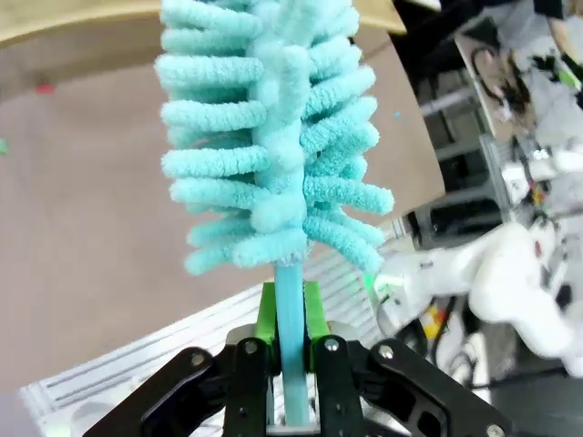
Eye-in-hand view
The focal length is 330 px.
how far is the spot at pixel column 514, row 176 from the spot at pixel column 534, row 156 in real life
Roughly 27.4 inches.
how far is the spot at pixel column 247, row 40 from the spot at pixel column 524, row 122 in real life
Roughly 91.2 inches.
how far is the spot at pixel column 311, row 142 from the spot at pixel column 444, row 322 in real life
Roughly 33.8 inches.
